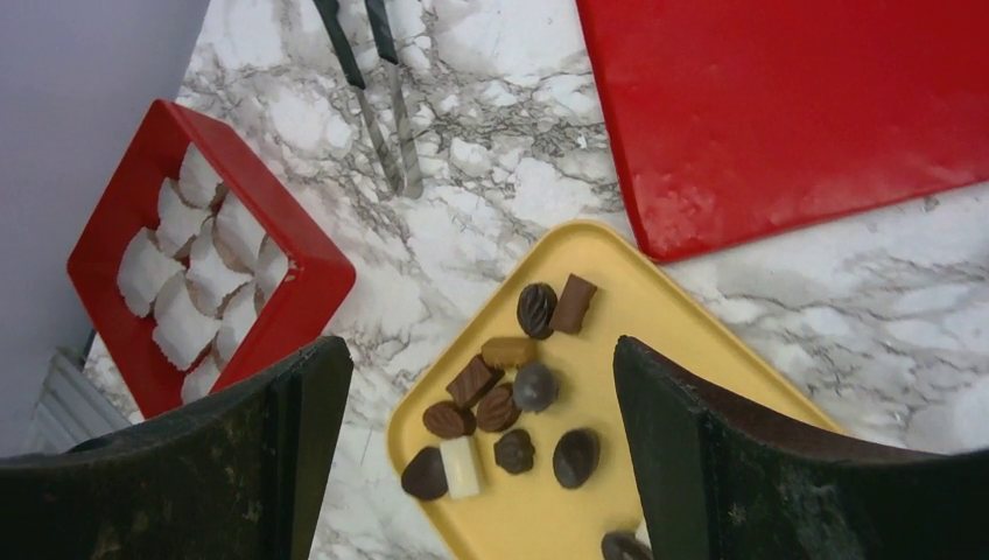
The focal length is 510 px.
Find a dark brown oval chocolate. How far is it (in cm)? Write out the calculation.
Position in the image: (579, 448)
Edges: (576, 429), (576, 488)
Size in the image = 488 - 429 = 59 px
Actual size: about 3.2 cm
Distance from the camera = focal length * actual size / size in the image = 510 * 3.2 / 59 = 27.7 cm
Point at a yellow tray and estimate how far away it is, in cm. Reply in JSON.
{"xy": [530, 519], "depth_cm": 31.5}
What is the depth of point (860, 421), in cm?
24.8
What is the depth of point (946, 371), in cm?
23.6
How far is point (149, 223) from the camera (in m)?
0.514
